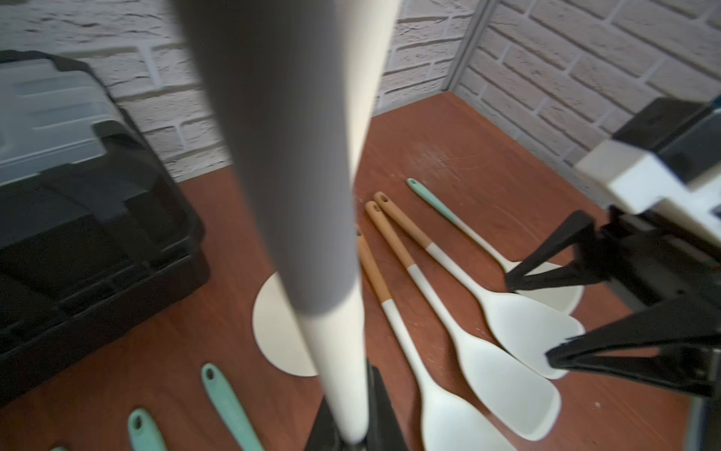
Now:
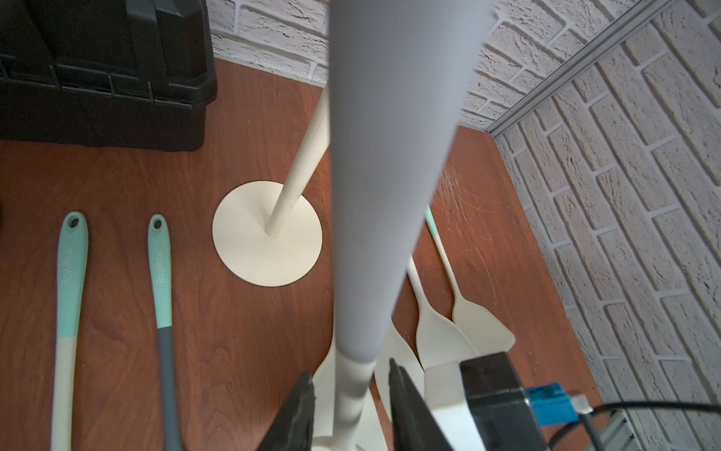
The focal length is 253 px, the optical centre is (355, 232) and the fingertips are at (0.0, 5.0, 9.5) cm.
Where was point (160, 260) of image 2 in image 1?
[230, 407]
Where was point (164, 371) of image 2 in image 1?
out of view
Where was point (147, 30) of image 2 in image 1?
[122, 222]
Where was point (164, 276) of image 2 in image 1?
[241, 421]
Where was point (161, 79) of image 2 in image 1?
[153, 250]
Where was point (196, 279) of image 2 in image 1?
[269, 403]
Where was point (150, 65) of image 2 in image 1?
[138, 246]
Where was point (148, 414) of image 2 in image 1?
out of view
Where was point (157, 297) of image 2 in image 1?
[245, 447]
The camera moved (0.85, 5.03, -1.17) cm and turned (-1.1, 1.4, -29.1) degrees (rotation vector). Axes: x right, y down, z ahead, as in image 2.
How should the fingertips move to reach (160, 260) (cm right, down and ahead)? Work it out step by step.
Same point in image 1: (230, 407)
Lens distortion: small, but non-square pixels can throw off triangulation
Depth ~ 26.3 cm
Right of the camera ~ -20.2 cm
Down from the camera ~ 2.7 cm
Offset = (right, down, depth) - fingertips = (-20.2, 2.7, 26.3) - (0.0, 5.0, 9.5) = (-20.2, -2.3, 16.8) cm
If I closed now, would that point be between the fingertips? no
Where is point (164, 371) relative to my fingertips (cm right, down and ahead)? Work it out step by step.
Same point in image 1: out of view, so can't triangulate
Depth ~ 23.8 cm
Right of the camera ~ -18.0 cm
Down from the camera ~ 12.3 cm
Offset = (right, down, depth) - fingertips = (-18.0, 12.3, 23.8) - (0.0, 5.0, 9.5) = (-18.0, 7.3, 14.3) cm
If I closed now, would that point be between the fingertips? no
